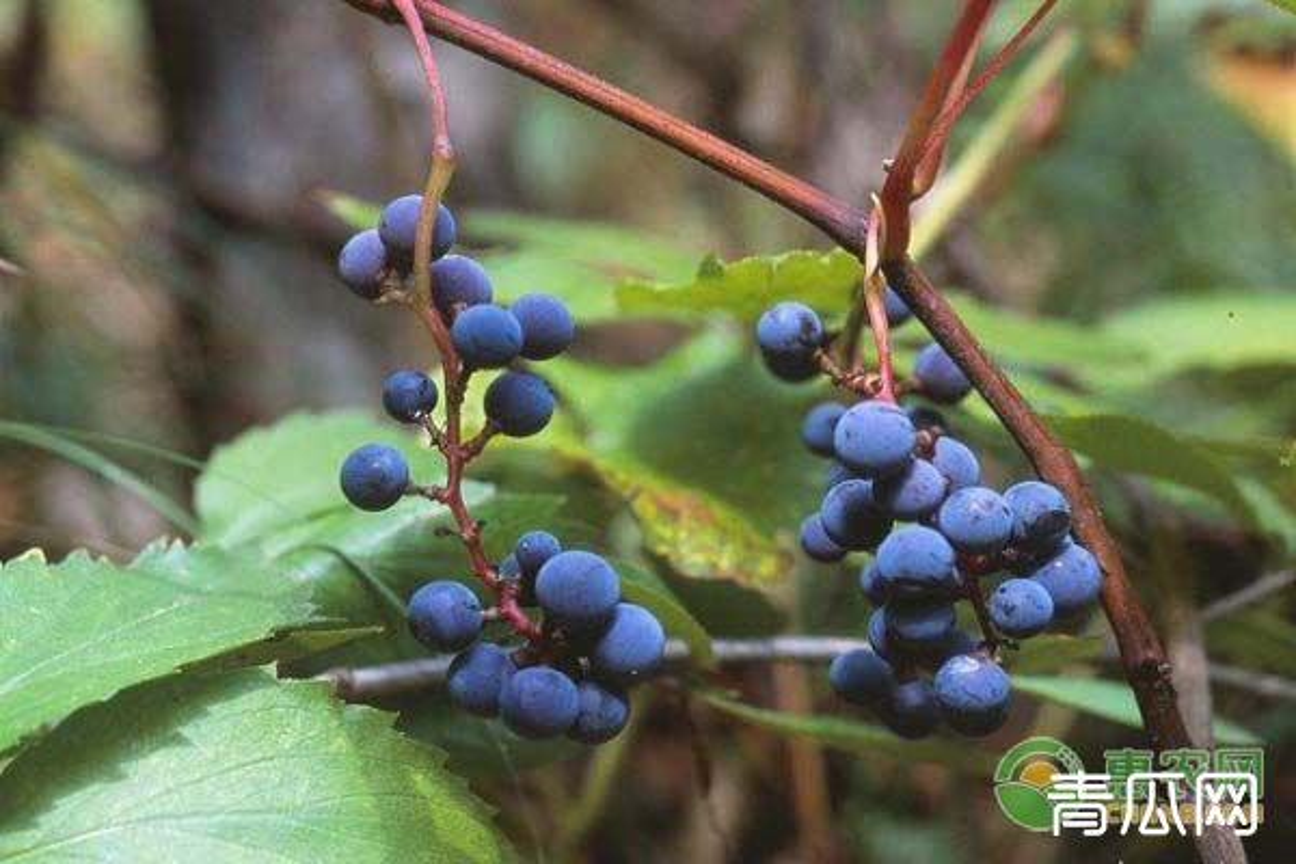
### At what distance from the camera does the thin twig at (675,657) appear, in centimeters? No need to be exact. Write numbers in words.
twenty-eight centimetres

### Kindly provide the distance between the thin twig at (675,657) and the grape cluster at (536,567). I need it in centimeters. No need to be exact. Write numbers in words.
six centimetres

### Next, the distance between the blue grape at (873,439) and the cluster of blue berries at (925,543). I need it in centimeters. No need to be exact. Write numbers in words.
one centimetre

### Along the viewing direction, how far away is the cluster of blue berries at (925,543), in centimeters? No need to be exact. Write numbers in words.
twenty-one centimetres

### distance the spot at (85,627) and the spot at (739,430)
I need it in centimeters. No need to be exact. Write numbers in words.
twelve centimetres

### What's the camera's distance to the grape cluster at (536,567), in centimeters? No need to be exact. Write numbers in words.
twenty-two centimetres

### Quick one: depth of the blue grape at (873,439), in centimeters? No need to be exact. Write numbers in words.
twenty-one centimetres

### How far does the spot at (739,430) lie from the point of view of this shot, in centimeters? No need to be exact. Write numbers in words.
thirty-three centimetres

